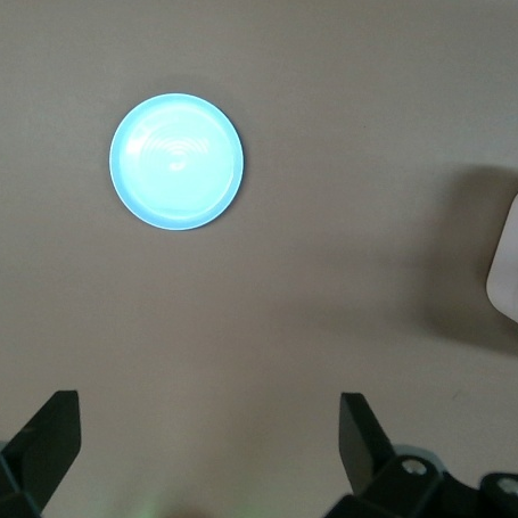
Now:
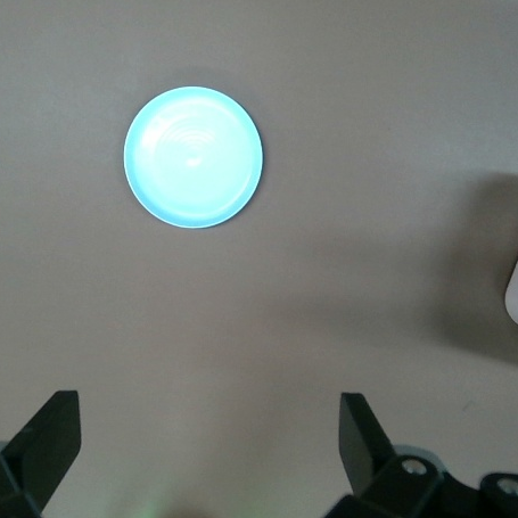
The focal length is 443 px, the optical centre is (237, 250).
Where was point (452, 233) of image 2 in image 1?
[432, 225]
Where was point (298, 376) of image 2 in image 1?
[289, 371]
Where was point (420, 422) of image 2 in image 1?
[411, 413]
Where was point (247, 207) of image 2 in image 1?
[230, 208]
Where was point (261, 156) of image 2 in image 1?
[242, 158]
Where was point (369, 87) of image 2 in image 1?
[343, 87]
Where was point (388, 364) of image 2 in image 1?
[376, 356]
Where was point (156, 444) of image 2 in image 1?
[153, 445]
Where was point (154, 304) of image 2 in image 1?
[145, 306]
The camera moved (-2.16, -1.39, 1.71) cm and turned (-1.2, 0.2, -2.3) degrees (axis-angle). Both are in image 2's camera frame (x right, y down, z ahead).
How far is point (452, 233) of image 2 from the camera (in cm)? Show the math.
In image 1: (432, 225)
Lens distortion: small
With the camera's turn undone = (432, 225) rotated by (1.2, -0.2, 2.3) degrees = (431, 224)
Parallax in x = 431 - 452 = -21 px
Pixels from centre = 431 - 237 = 194 px
Depth = (focal length * move right - pixels from centre * move ahead) / parallax = (443 * (-2.16) - 194 * 1.71) / (-21) = (-956.88 - 331.74) / (-21) = -1288.62 / (-21) = 61.4 cm
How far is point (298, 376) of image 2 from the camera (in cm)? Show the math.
In image 1: (289, 371)
Lens distortion: small
With the camera's turn undone = (289, 371) rotated by (1.2, -0.2, 2.3) degrees = (282, 363)
Parallax in x = 282 - 298 = -16 px
Pixels from centre = 282 - 237 = 45 px
Depth = (focal length * move right - pixels from centre * move ahead) / parallax = (443 * (-2.16) - 45 * 1.71) / (-16) = (-956.88 - 76.95) / (-16) = -1033.83 / (-16) = 64.6 cm
